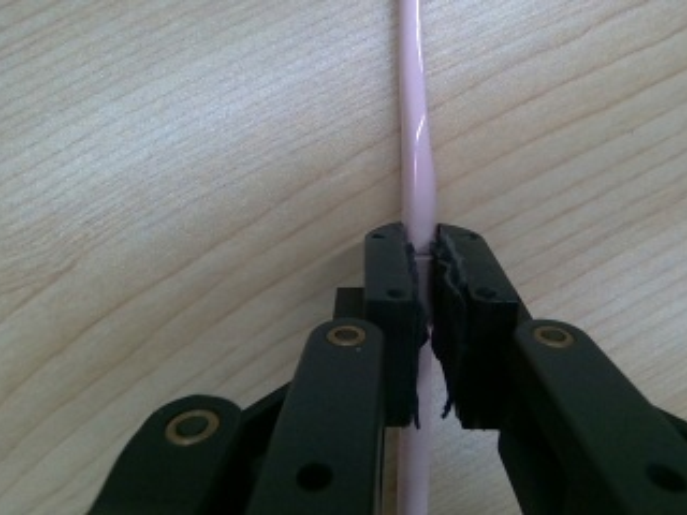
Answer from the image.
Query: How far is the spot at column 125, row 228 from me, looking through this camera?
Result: That's 11.0 centimetres.
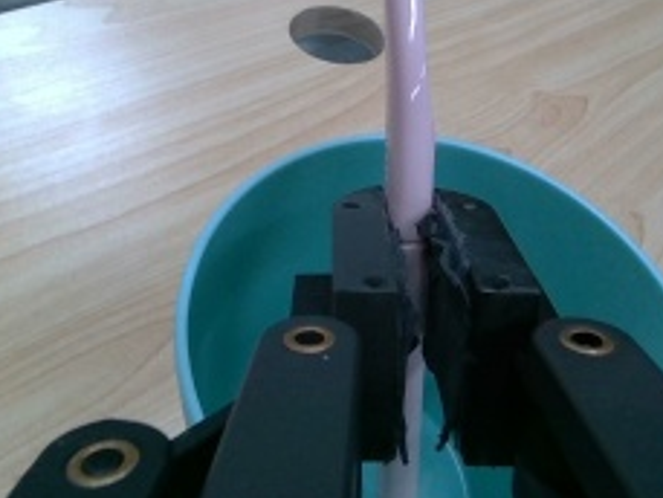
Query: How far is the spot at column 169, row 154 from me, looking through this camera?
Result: That's 25.2 centimetres.
